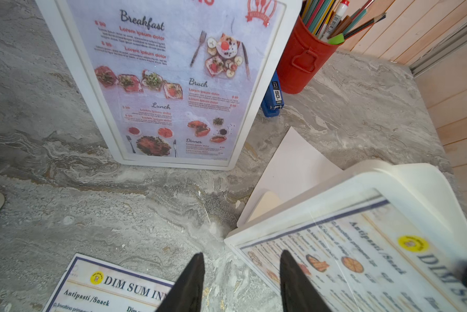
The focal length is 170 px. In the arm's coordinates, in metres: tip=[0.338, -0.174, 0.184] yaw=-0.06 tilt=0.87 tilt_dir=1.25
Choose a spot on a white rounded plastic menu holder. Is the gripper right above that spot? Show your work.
White rounded plastic menu holder: pixel (67, 31)
Where the gripper would land: (207, 241)
Gap right in the picture ~ -0.120 m
Gap up in the picture ~ 0.133 m
Picture right, in the arm's axes = (cos(yaw), sin(yaw)) = (cos(-0.06), sin(-0.06)) = (0.998, -0.060)
Picture up, in the arm's axes = (-sin(yaw), cos(yaw)) = (0.060, 0.998)
Move = gap right * picture right + gap up * picture up = -0.120 * (0.998, -0.060) + 0.133 * (0.060, 0.998) = (-0.112, 0.140) m
Goal = tip + move = (0.338, -0.174) + (-0.112, 0.140) = (0.226, -0.034) m
Length of the move = sqrt((-0.112)**2 + 0.140**2) = 0.179 m
Lined up (within 0.02 m)? 0.179 >= 0.02, so no
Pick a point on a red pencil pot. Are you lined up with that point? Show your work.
Red pencil pot: pixel (306, 54)
Where the gripper would land: (207, 241)
Gap right in the picture ~ 0.136 m
Gap up in the picture ~ 0.270 m
Picture right, in the arm's axes = (cos(yaw), sin(yaw)) = (cos(-0.06), sin(-0.06)) = (0.998, -0.060)
Picture up, in the arm's axes = (-sin(yaw), cos(yaw)) = (0.060, 0.998)
Move = gap right * picture right + gap up * picture up = 0.136 * (0.998, -0.060) + 0.270 * (0.060, 0.998) = (0.152, 0.261) m
Goal = tip + move = (0.338, -0.174) + (0.152, 0.261) = (0.490, 0.087) m
Length of the move = sqrt(0.152**2 + 0.261**2) = 0.302 m
Lined up (within 0.02 m)? 0.302 >= 0.02, so no
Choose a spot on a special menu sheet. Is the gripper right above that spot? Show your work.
Special menu sheet: pixel (177, 56)
Where the gripper would land: (207, 241)
Gap right in the picture ~ -0.049 m
Gap up in the picture ~ 0.135 m
Picture right, in the arm's axes = (cos(yaw), sin(yaw)) = (cos(-0.06), sin(-0.06)) = (0.998, -0.060)
Picture up, in the arm's axes = (-sin(yaw), cos(yaw)) = (0.060, 0.998)
Move = gap right * picture right + gap up * picture up = -0.049 * (0.998, -0.060) + 0.135 * (0.060, 0.998) = (-0.041, 0.138) m
Goal = tip + move = (0.338, -0.174) + (-0.041, 0.138) = (0.297, -0.036) m
Length of the move = sqrt((-0.041)**2 + 0.138**2) = 0.144 m
Lined up (within 0.02 m)? 0.144 >= 0.02, so no
